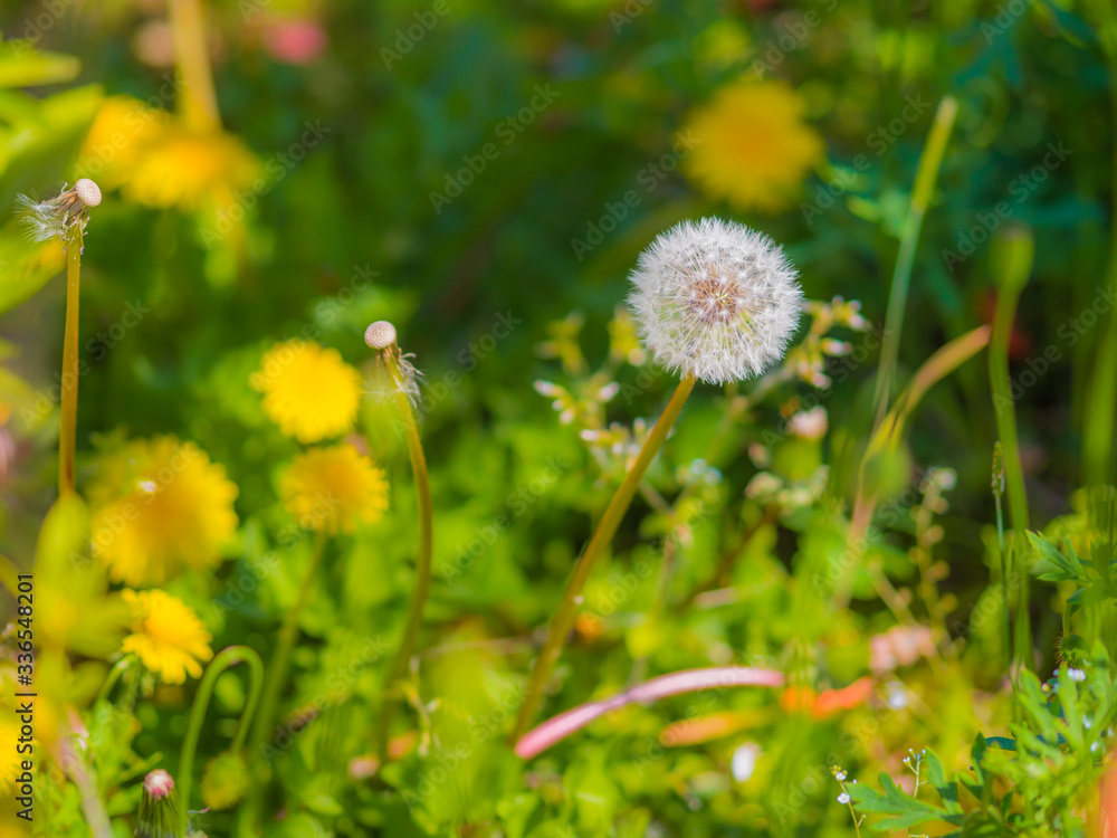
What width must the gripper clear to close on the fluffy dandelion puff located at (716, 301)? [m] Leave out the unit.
0.042

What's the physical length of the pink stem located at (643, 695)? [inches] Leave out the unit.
3.4

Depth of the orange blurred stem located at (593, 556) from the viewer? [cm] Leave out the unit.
34.5

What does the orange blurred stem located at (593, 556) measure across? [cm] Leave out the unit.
0.4

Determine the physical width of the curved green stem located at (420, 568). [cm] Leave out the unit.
0.4

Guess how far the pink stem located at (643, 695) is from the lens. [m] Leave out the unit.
0.406

